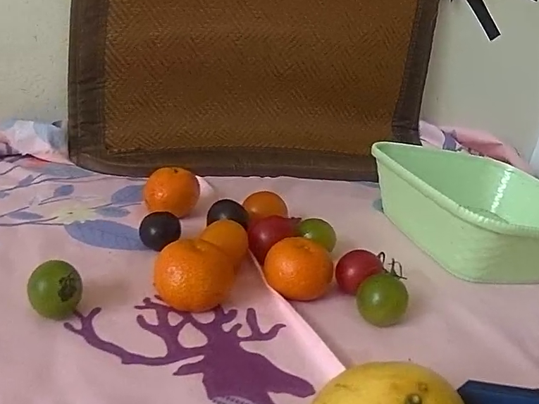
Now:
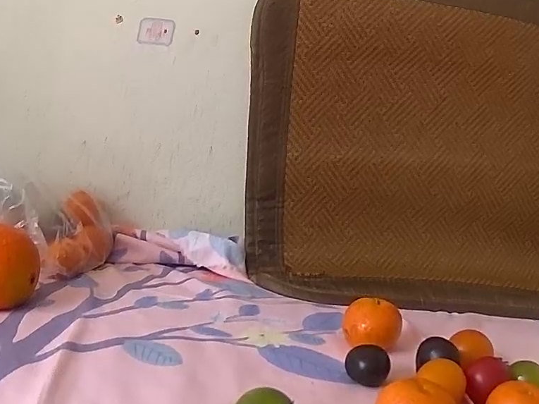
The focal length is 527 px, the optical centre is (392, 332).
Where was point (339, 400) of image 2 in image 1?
[132, 266]
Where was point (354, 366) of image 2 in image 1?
[147, 233]
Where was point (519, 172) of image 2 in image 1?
[341, 39]
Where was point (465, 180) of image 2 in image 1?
[284, 49]
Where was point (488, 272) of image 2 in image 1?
[307, 137]
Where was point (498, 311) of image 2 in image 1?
[312, 174]
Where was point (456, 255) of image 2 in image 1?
[274, 121]
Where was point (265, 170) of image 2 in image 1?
[86, 53]
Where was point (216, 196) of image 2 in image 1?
[41, 83]
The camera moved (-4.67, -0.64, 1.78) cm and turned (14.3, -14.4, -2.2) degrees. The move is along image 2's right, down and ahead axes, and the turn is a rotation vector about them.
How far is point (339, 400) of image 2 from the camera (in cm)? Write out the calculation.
Same point in image 1: (132, 266)
Lens distortion: too large to triangulate
Depth: about 28.3 cm
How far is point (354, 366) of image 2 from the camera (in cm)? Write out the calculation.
Same point in image 1: (147, 233)
Lens distortion: too large to triangulate
Depth: about 29.7 cm
